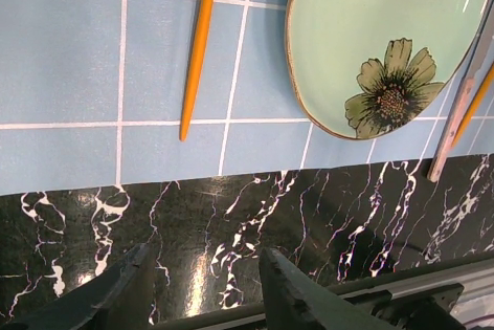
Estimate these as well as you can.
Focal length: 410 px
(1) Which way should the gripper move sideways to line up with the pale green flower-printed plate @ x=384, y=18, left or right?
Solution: Right.
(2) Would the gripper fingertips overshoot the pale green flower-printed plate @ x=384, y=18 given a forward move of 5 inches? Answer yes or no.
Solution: No.
